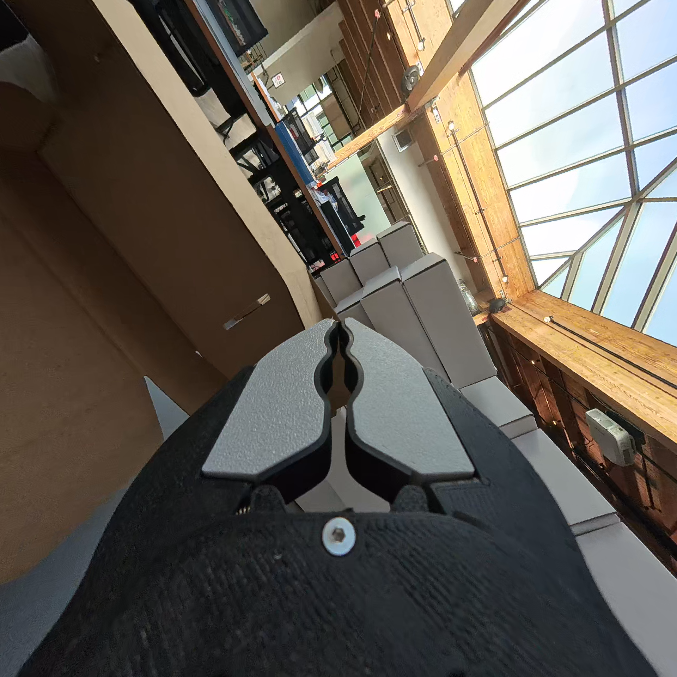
Prompt: Give the 3D distance separating point [293, 437] and point [492, 34]. (in cm) Tell me briefly.
Response: Roughly 584 cm in a straight line.

Prompt: Given point [129, 354] and point [630, 172], return the one closer to the camera. Answer in a sentence.
Response: The closer one is point [129, 354].

Prompt: What's the length of the vector from point [163, 182] to point [616, 347]? (in cm) Tell me briefly.
Response: approx 620 cm

Prompt: What distance is point [616, 347] from the camera at? (in cm) Answer in a sentence.
Response: I'd say 445 cm.

Prompt: How much distance lies between point [626, 98] and point [129, 354], point to point? (in cm) Answer in a sentence.
Response: The distance is about 668 cm.

Prompt: Estimate the distance between the camera and point [293, 437]. (in cm) Answer in a sentence.
Response: Point [293, 437] sits about 7 cm away.

